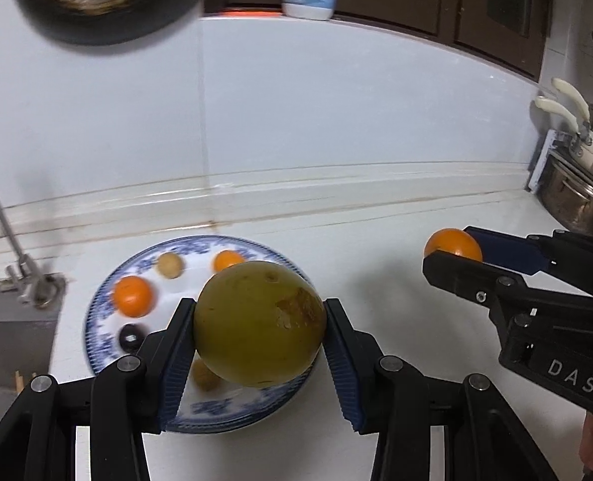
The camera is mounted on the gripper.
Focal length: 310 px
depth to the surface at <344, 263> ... 13.7 in
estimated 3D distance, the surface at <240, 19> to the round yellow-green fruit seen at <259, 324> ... 11.5 in
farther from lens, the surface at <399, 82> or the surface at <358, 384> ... the surface at <399, 82>
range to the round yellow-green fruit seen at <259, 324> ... 3.5 in
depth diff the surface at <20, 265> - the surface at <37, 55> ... 1.7 in
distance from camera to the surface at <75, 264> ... 11.6 in
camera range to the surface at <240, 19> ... 9.7 in
